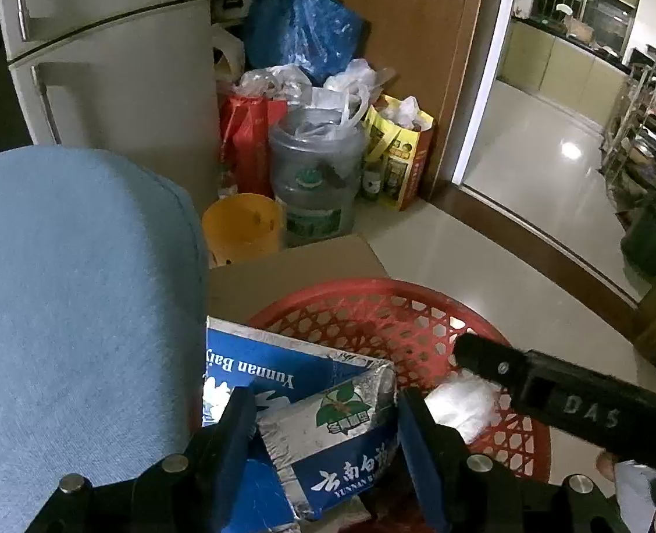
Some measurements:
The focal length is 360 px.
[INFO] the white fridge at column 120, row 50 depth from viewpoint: 589 millimetres
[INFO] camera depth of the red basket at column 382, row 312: 288 millimetres
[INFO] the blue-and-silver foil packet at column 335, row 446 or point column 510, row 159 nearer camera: the blue-and-silver foil packet at column 335, row 446
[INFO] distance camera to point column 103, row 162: 304 millimetres
